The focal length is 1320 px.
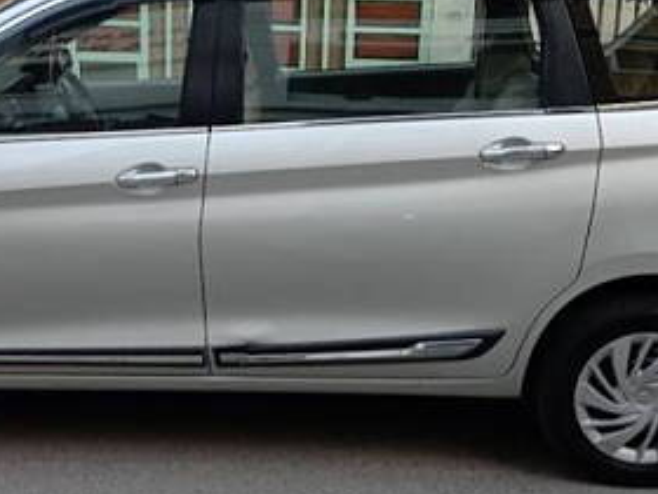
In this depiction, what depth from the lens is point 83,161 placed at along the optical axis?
4.43 m

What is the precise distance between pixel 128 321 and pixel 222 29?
1.06 metres

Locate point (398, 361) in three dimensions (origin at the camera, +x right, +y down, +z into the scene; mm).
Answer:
(238, 394, 4574)

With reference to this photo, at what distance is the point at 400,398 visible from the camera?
5451 mm

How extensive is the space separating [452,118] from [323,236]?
1.93 ft

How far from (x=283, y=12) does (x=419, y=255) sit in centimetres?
97

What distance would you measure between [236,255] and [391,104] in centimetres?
74

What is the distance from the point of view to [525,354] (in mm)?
4577

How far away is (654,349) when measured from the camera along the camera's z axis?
453 centimetres

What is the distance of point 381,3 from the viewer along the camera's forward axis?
473cm

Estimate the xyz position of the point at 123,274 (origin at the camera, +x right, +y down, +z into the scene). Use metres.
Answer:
(-0.70, 0.09, 4.47)

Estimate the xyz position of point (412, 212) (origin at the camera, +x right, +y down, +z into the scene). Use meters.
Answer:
(0.28, -0.11, 4.42)

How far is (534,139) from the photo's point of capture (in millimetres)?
4416

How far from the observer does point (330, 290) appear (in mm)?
4493

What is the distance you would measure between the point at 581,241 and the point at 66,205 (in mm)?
1729

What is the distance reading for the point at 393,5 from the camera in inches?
188

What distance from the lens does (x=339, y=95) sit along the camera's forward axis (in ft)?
15.0

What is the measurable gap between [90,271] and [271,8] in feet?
3.63
